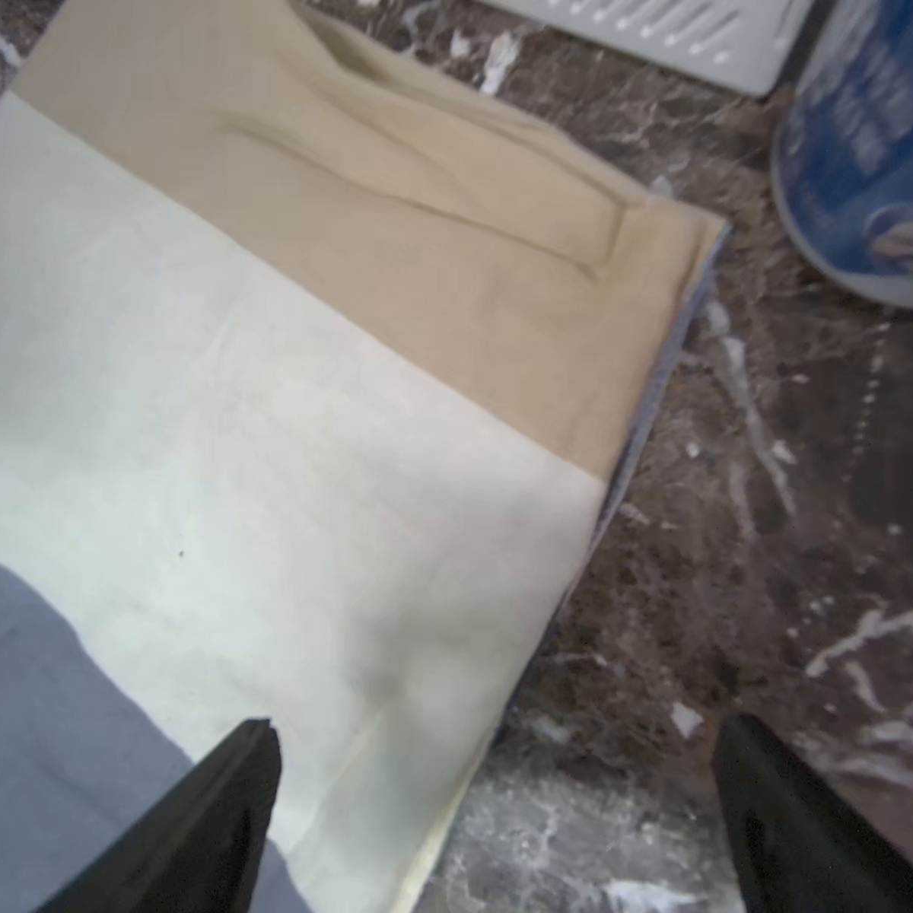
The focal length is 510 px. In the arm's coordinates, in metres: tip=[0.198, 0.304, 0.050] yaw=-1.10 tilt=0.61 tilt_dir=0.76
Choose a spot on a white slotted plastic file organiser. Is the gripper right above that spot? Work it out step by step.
White slotted plastic file organiser: pixel (721, 39)
Where the gripper would land: (519, 690)
Error right in the picture ≈ 0.049 m
Error up in the picture ≈ 0.145 m
Picture right, in the arm's axes = (cos(yaw), sin(yaw)) = (cos(-1.10), sin(-1.10)) = (0.454, -0.891)
Picture up, in the arm's axes = (-sin(yaw), cos(yaw)) = (0.891, 0.454)
Move = error right * picture right + error up * picture up = 0.049 * (0.454, -0.891) + 0.145 * (0.891, 0.454) = (0.151, 0.022) m
New position = tip + move = (0.198, 0.304) + (0.151, 0.022) = (0.349, 0.326) m
Length of the move = sqrt(0.151^2 + 0.022^2) = 0.153 m
Lined up (within 0.02 m)? 0.153 >= 0.02, so no
